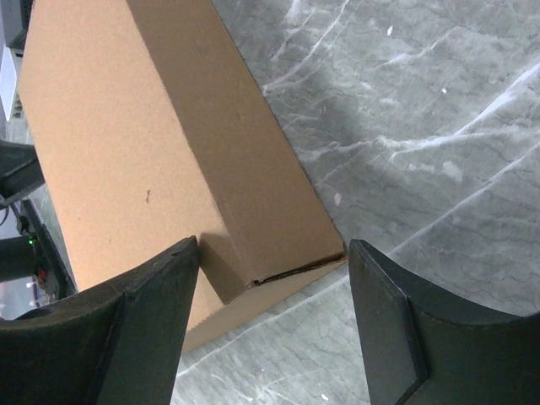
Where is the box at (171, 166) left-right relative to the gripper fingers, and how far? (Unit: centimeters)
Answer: 4.4 cm left
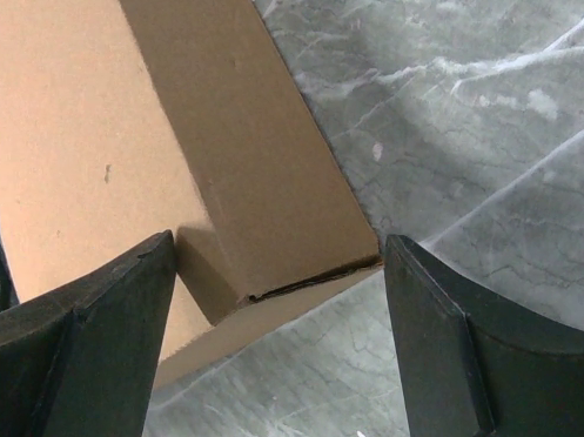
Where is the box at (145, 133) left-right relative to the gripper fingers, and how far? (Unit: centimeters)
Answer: 4.1 cm left
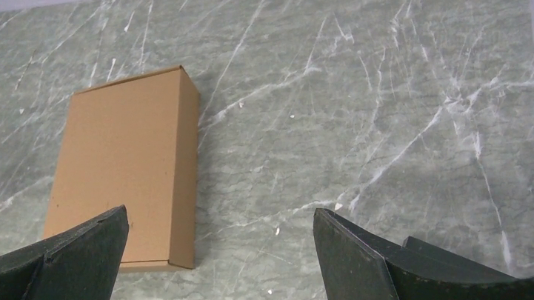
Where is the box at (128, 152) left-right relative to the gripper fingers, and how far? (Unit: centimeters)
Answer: 12.8 cm left
